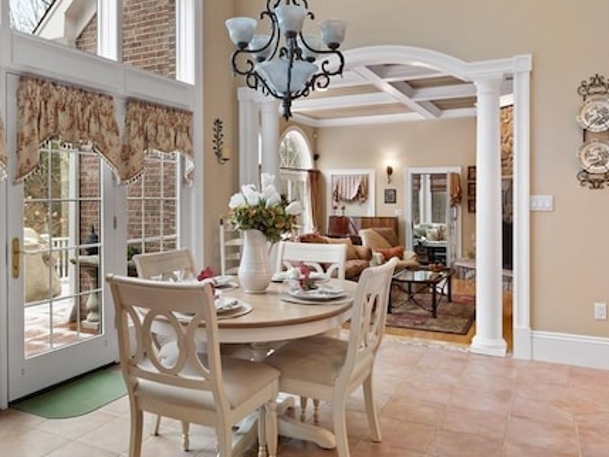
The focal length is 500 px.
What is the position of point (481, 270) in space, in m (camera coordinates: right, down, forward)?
(1.52, 0.35, 4.30)

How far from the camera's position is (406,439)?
2.77m

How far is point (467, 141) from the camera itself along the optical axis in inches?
361

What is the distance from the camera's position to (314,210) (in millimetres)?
10058

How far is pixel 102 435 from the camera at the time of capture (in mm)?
2805

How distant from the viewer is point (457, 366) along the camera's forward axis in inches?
156

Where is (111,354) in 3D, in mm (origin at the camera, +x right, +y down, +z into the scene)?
(-1490, 964, 3893)

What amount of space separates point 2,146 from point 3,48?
1.98ft

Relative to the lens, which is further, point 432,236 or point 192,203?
point 432,236

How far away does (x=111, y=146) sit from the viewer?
3.66 metres

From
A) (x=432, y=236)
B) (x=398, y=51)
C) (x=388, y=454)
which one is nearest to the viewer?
(x=388, y=454)

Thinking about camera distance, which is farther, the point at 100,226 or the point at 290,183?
the point at 290,183

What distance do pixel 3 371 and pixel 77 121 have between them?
166cm

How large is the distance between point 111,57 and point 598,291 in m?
4.22

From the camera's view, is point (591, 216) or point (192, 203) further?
point (192, 203)

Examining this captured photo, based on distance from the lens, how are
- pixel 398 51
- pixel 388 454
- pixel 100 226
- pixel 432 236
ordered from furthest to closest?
pixel 432 236
pixel 398 51
pixel 100 226
pixel 388 454

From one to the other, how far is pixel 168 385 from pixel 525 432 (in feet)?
6.63

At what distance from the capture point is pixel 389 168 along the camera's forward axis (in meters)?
9.82

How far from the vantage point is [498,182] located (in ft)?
13.9

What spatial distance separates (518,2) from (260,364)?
3.60 meters

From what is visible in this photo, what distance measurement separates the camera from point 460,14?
4.25 m

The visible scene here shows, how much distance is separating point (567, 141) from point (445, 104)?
191 inches

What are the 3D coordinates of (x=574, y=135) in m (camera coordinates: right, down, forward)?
(2.14, -0.74, 3.95)
